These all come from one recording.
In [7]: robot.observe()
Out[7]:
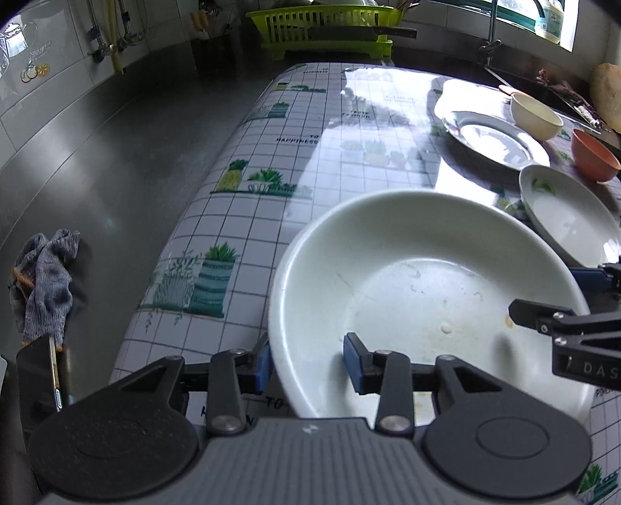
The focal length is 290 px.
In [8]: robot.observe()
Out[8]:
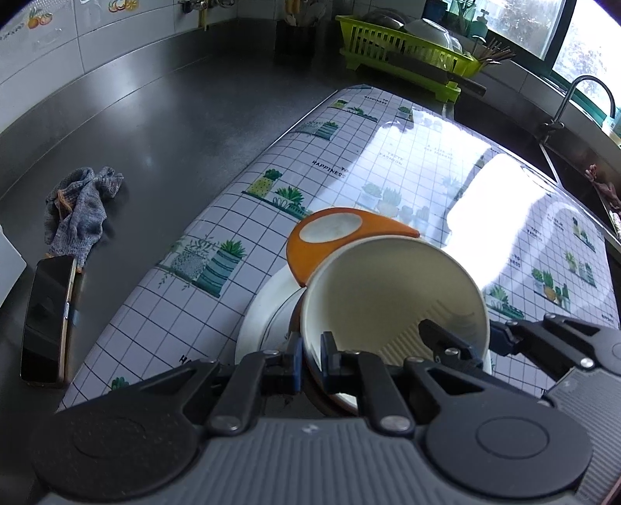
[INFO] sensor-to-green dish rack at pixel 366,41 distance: 65.5 cm
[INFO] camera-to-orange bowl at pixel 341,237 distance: 18.2 cm
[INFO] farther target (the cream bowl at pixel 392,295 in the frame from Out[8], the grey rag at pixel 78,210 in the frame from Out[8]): the grey rag
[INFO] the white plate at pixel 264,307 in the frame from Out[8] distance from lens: 23.0 cm
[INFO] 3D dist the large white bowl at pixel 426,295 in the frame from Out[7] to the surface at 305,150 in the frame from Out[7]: 21.5 cm
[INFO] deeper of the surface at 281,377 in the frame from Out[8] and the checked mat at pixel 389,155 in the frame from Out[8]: the checked mat at pixel 389,155 in the frame from Out[8]
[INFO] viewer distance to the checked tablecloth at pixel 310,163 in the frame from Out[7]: 29.8 cm
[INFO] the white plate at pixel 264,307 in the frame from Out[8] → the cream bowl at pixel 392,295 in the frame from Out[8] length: 10.3 cm
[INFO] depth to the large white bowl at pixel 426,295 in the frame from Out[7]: 18.7 cm
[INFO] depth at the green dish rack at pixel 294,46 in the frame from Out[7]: 66.6 cm
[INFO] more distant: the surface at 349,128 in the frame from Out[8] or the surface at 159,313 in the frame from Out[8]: the surface at 349,128 in the frame from Out[8]
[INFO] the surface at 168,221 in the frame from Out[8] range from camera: 34.1 cm
